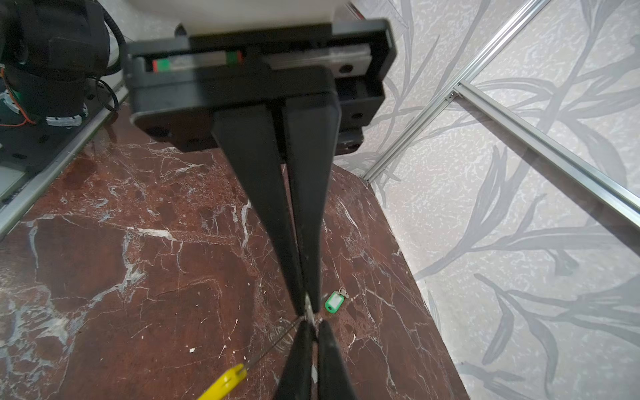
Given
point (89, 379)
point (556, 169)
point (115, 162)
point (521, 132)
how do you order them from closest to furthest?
point (89, 379)
point (115, 162)
point (556, 169)
point (521, 132)

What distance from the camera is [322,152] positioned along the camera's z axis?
85mm

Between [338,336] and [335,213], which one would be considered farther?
[335,213]

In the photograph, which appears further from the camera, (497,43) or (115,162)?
(497,43)

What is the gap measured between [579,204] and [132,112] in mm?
676

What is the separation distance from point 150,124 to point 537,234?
66.0cm

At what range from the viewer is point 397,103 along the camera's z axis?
2.379ft

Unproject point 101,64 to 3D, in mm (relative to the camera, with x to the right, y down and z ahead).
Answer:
(-249, -153, 267)

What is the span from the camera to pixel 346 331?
0.373 meters

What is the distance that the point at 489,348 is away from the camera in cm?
47.5

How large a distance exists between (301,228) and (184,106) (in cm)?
5.8

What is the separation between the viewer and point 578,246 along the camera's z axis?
1.372 feet

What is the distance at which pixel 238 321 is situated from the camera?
0.284m

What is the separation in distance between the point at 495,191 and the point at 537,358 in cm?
32.5

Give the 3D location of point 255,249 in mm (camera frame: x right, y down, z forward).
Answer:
(-91, 73, 366)

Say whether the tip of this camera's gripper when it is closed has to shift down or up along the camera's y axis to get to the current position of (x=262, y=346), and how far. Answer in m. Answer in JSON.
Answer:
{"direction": "down", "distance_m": 0.120}

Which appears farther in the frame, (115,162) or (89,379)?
(115,162)

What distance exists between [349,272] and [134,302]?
35.4cm

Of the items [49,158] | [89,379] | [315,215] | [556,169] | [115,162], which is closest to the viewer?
[315,215]

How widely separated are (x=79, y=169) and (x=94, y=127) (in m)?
0.081

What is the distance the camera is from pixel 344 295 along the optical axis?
16.13 inches

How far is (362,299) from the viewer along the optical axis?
1.449ft

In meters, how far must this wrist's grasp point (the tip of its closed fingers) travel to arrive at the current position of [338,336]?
0.305

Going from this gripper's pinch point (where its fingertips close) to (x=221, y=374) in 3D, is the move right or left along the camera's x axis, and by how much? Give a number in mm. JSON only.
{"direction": "left", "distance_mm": 96}

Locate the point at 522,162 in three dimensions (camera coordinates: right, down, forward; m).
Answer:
(0.487, -0.085, 0.520)

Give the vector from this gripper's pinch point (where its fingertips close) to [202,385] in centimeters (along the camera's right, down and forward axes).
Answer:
(-10.9, 12.4, 13.3)

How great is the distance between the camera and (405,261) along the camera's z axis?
0.637m
